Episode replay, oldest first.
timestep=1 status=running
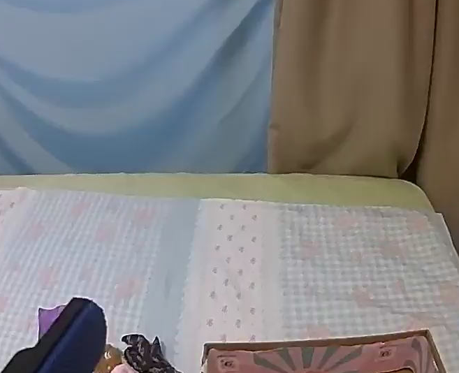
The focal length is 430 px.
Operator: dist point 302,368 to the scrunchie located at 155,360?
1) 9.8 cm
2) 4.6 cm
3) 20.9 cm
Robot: 3
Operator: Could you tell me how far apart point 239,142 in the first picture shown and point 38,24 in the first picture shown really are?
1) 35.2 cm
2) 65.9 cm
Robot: 2
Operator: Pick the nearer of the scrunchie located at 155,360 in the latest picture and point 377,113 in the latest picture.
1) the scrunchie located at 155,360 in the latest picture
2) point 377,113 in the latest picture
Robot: 1
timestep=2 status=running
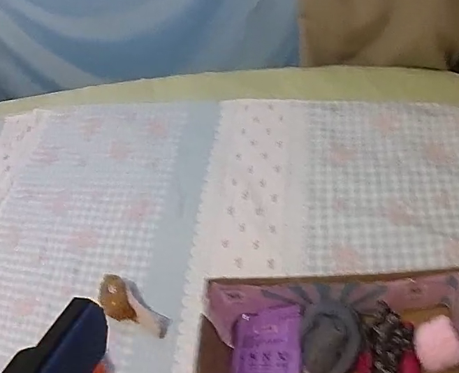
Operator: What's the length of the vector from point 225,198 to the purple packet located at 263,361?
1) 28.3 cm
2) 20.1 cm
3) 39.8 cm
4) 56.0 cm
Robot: 1
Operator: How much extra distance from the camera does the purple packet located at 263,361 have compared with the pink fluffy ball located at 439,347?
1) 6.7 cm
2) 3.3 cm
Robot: 1
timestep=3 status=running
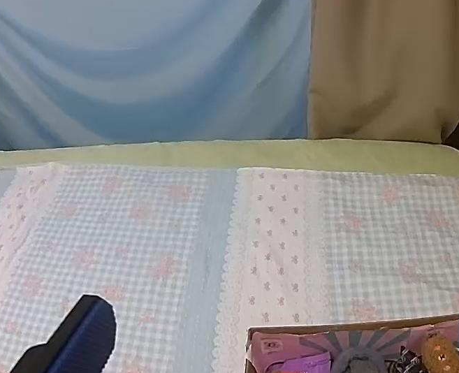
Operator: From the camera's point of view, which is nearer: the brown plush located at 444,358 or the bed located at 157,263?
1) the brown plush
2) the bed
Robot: 1
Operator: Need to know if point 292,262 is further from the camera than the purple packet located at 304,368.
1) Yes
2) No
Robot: 1
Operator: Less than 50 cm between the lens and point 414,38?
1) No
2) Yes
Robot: 1
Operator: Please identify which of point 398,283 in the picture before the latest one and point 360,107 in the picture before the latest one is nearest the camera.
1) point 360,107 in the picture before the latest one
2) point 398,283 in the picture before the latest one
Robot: 2
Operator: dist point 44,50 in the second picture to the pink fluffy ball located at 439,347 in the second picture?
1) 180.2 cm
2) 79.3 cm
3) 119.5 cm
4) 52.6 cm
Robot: 3
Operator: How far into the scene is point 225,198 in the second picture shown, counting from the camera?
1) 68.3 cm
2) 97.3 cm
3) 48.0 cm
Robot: 1
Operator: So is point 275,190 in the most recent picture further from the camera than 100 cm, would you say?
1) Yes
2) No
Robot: 2
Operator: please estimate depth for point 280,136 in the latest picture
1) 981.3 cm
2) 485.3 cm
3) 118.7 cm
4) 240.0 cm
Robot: 3
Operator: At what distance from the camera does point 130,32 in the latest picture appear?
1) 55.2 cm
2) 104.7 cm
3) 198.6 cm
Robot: 2
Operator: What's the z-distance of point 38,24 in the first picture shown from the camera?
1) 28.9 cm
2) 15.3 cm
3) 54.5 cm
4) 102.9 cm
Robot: 4
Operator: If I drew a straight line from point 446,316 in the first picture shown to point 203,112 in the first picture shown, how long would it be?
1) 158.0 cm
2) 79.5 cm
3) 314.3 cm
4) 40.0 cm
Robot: 2
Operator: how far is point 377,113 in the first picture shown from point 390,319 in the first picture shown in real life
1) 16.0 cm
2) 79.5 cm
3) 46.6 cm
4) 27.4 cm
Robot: 3
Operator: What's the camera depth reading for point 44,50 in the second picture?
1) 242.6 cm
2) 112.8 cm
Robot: 2
